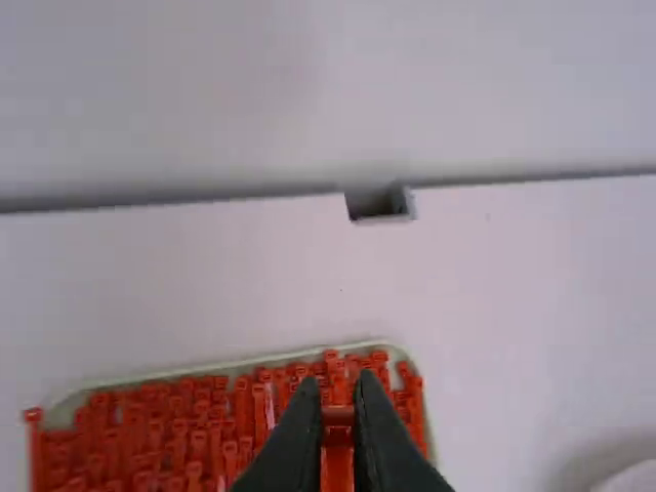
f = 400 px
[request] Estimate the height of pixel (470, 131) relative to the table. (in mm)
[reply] 69 mm
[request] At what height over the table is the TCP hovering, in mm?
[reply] 219 mm
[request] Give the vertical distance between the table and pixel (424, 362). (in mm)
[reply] 0 mm
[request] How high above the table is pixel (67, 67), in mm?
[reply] 129 mm
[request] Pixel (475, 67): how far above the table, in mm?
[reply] 141 mm
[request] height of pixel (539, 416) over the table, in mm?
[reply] 0 mm
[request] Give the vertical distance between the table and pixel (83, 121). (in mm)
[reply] 85 mm
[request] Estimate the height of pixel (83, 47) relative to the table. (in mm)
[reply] 142 mm
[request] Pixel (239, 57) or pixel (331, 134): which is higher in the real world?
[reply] pixel (239, 57)
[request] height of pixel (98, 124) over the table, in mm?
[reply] 83 mm
